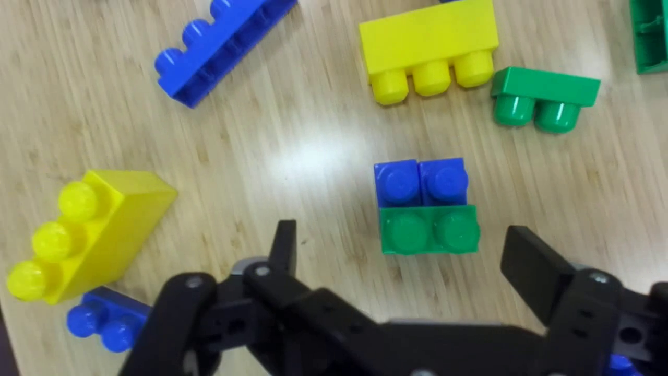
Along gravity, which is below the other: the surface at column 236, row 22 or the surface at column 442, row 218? the surface at column 236, row 22
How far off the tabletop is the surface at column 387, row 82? 29 mm
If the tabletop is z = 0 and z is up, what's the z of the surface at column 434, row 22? 31 mm
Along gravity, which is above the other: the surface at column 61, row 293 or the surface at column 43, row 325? the surface at column 61, row 293
